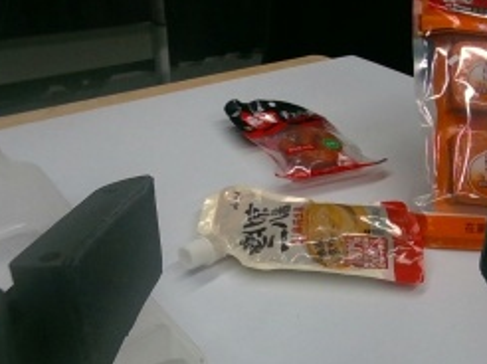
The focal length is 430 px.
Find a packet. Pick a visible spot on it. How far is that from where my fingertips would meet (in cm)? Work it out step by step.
Where the fingertips would meet: at (313, 195), depth ≈ 10.8 cm
Packet: at (284, 232), depth ≈ 30.7 cm
Ahead = object depth − fingertip depth = 30.7 − 10.8 = 19.9 cm
Right of the fingertips ≈ -1.2 cm
Down from the fingertips ≈ 1.8 cm
Total distance = √(ahead² + right² + down²) = √(19.9² + (-1.2)² + 1.8²) = 20.0 cm
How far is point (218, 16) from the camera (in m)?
2.455
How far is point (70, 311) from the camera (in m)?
0.069
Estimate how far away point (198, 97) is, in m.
0.528
